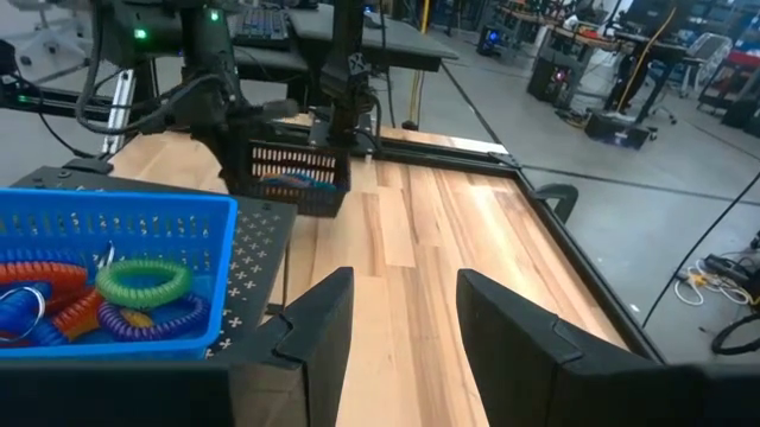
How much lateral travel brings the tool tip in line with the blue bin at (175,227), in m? My estimate is 0.136 m left.
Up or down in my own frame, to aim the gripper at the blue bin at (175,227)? Move the gripper down.
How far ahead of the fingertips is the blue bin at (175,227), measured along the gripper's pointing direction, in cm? 12.6 cm along the approach axis.
